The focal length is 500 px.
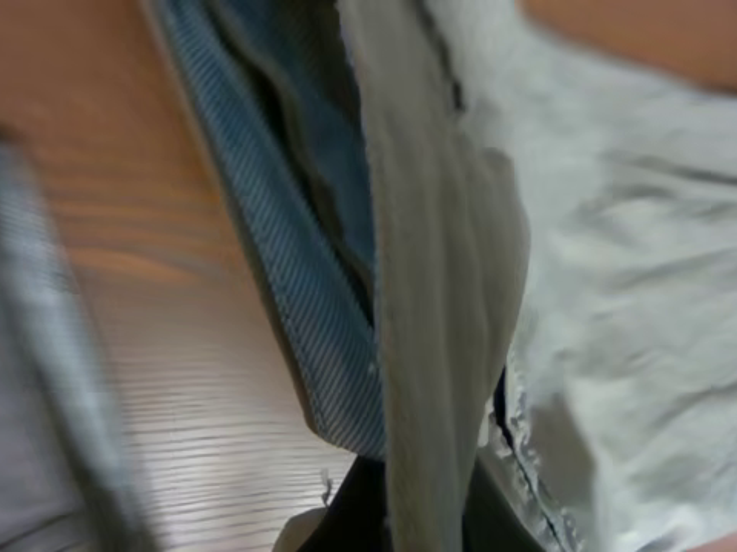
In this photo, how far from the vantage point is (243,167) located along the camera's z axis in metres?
0.204

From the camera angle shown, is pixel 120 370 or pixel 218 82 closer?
pixel 218 82

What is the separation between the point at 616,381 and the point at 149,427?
0.271 m

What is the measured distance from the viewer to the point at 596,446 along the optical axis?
306 mm

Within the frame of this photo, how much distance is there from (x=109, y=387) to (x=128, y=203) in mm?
84

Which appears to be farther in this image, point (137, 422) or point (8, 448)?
point (137, 422)

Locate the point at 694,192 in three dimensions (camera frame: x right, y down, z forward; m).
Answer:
(0.219, -0.056, 0.312)

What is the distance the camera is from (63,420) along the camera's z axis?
229 millimetres

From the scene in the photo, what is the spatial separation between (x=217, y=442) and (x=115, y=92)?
6.60 inches

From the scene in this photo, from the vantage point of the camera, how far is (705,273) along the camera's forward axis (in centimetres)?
32.2

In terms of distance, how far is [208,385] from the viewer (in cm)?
24.9

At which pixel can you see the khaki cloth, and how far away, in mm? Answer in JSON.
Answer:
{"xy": [662, 307], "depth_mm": 314}

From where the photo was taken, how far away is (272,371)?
25.6cm

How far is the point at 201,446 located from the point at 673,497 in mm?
311

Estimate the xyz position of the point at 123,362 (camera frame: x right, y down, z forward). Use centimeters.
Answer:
(-11.1, 4.0, 23.9)

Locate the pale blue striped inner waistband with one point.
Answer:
[278,230]

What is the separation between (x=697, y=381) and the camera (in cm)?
32.9

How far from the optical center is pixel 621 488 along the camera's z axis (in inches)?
12.27

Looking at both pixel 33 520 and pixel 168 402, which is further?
pixel 168 402
